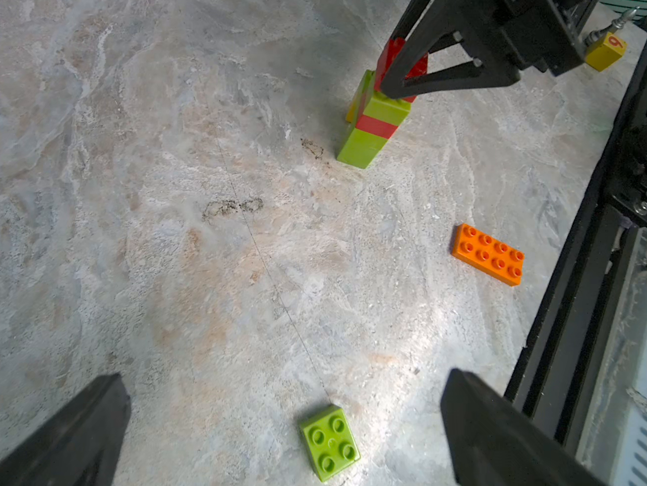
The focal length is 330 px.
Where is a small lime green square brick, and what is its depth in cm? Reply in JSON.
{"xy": [330, 442], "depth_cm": 24.5}
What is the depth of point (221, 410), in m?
0.249
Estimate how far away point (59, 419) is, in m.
0.076
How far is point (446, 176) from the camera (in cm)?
35.2
